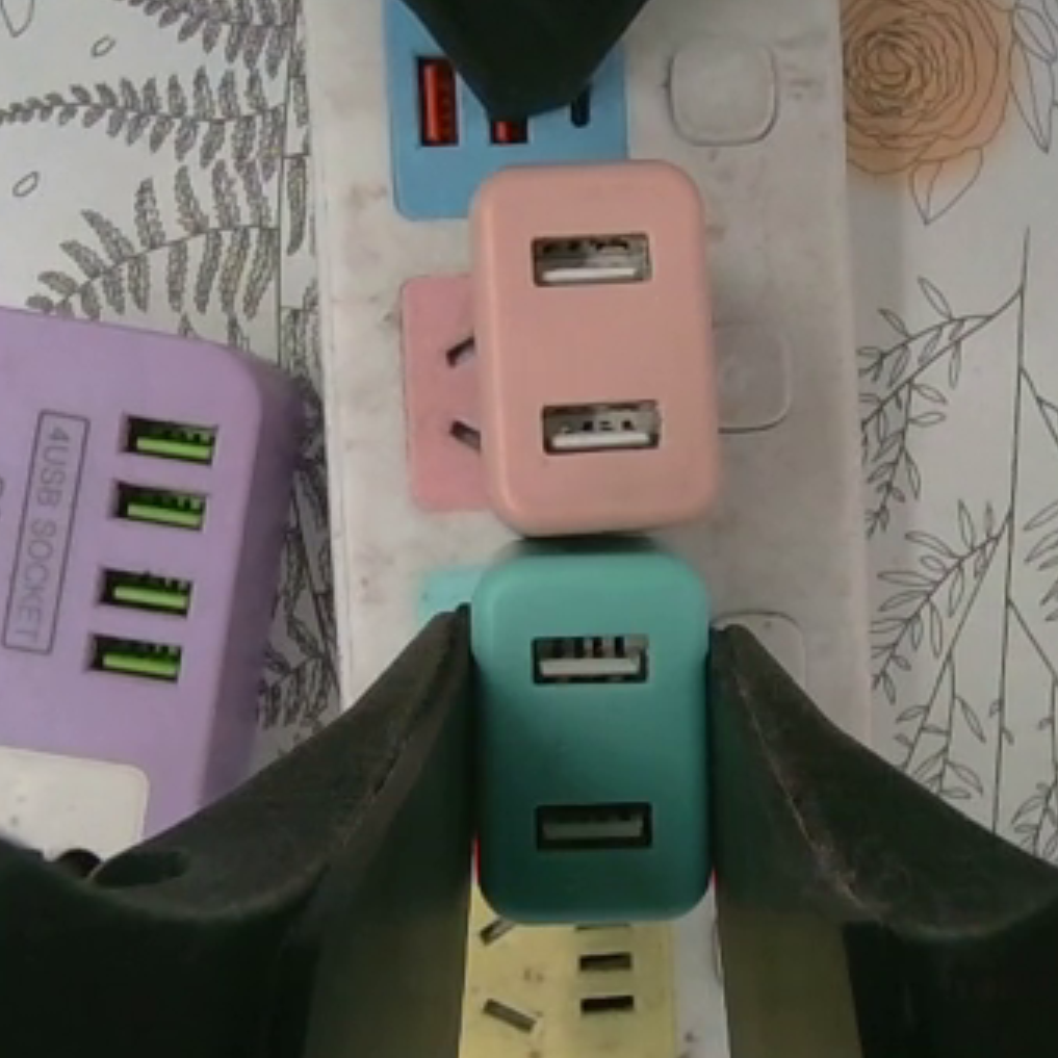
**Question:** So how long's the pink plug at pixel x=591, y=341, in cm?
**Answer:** 3.9 cm end to end.

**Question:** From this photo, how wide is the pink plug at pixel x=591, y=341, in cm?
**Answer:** Somewhere near 2.5 cm.

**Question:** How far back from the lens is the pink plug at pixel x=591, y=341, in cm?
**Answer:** 13.1 cm from the camera.

